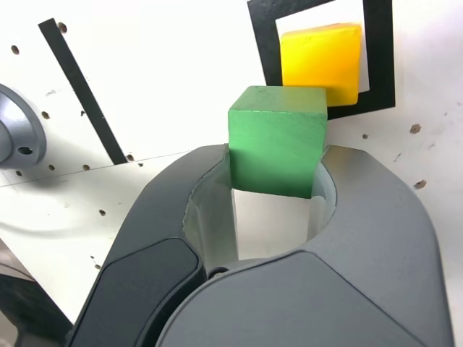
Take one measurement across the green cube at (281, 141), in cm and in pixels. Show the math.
True size ~ 3.6 cm
Opposite edges: (228, 140), (323, 143)
Size in the image = sqrt((323 - 228)**2 + (143 - 140)**2) = 95 px
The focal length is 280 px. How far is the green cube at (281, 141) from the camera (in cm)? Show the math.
Depth = focal length * true size / size in the image = 280 * 3.6 / 95 = 10.6 cm
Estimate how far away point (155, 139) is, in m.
0.293
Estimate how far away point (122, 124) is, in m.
0.293
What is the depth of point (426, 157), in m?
0.242
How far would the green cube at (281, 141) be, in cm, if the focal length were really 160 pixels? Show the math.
Depth = focal length * true size / size in the image = 160 * 3.6 / 95 = 6.1 cm
